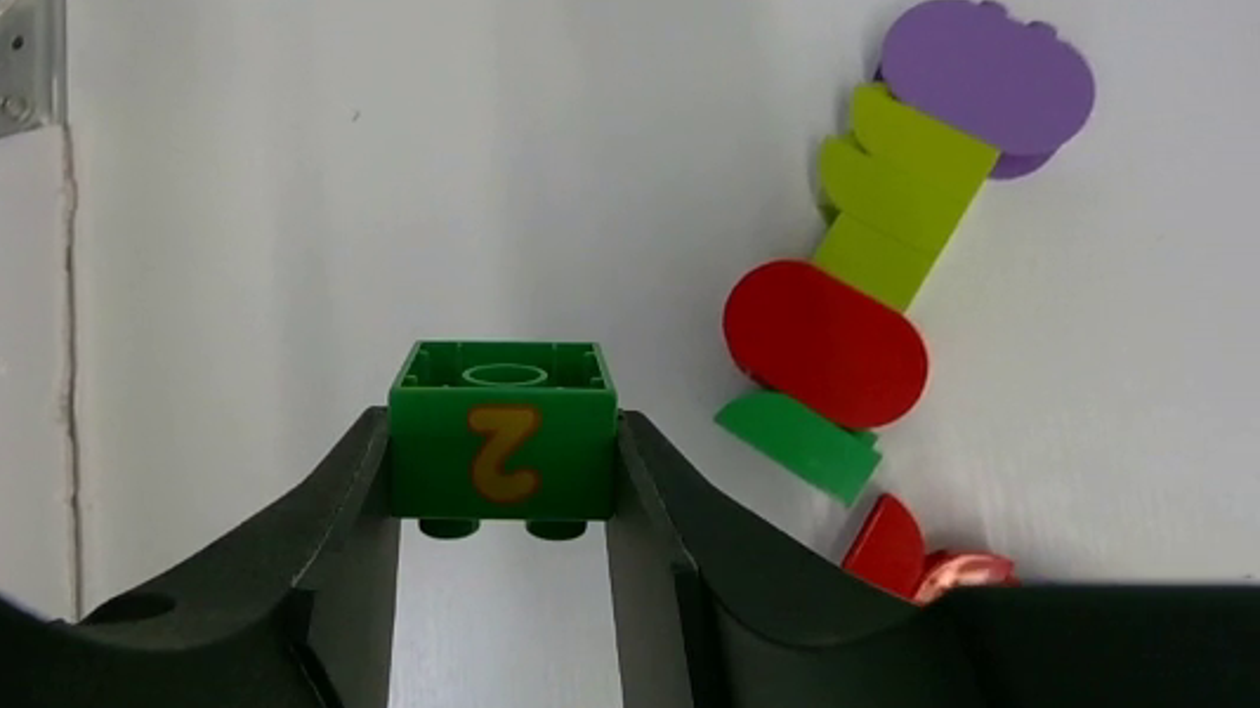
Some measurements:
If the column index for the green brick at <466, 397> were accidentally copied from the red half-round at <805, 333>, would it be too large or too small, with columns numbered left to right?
too large

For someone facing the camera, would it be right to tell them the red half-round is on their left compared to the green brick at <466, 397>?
yes

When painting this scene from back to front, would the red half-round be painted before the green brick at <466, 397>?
yes

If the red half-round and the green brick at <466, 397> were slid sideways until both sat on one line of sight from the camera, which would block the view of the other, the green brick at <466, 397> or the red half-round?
the green brick

